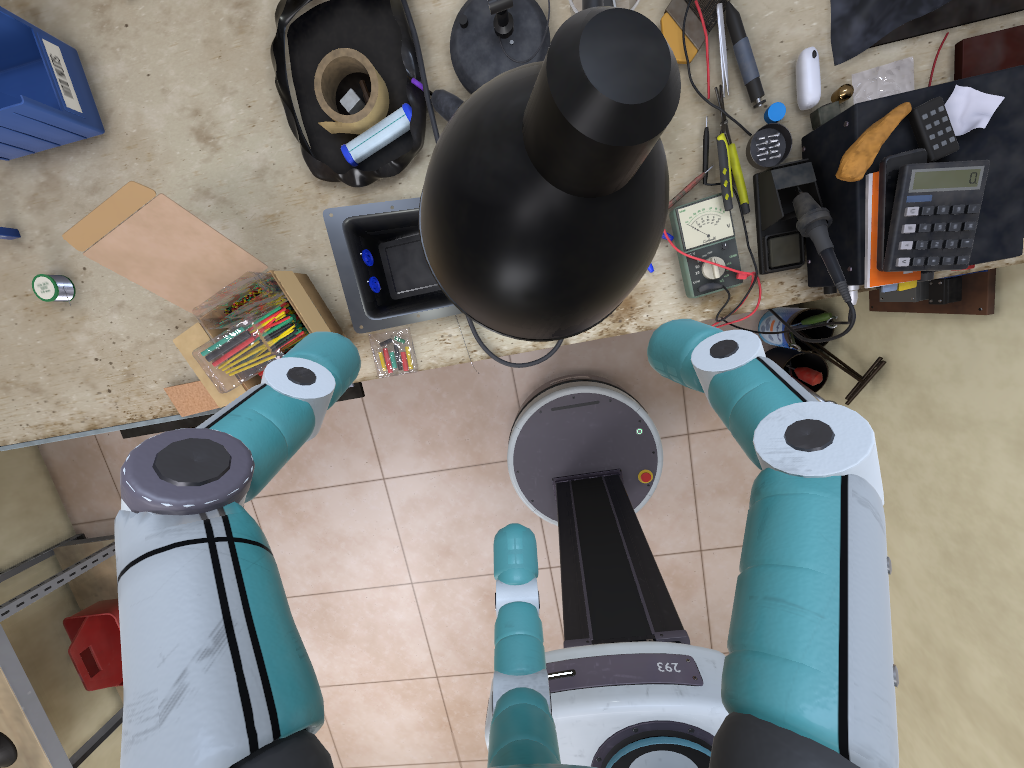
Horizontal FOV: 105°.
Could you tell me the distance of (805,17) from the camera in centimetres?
62.4

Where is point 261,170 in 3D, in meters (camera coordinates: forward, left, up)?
(0.739, 0.467, 0.398)

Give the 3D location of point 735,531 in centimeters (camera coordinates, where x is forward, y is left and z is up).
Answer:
(157.1, -88.6, -58.5)

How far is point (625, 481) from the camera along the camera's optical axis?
1.311 m

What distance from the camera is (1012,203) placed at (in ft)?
1.790

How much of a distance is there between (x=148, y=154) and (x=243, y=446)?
3.420ft

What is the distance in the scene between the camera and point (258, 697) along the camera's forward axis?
41mm

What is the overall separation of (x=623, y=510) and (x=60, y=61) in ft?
4.806

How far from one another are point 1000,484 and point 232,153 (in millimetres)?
1662

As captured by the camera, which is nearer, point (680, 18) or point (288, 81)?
point (680, 18)

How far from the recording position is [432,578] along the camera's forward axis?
68.12 inches

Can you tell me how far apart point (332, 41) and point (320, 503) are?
5.197ft

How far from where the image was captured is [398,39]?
2.219 ft

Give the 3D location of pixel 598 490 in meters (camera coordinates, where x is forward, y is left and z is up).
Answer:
(1.208, -0.264, -0.325)

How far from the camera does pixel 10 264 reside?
0.819 metres

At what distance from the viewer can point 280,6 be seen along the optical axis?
0.655 m

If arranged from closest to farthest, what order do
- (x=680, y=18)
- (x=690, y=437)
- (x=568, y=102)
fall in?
(x=568, y=102), (x=680, y=18), (x=690, y=437)

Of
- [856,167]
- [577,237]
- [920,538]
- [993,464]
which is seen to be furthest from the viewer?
[920,538]

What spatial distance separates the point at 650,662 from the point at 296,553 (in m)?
1.798

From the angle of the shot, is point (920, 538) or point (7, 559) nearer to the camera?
point (920, 538)

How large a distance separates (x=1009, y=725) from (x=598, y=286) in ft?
4.906

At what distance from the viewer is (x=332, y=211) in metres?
0.655

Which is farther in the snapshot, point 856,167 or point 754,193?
point 754,193
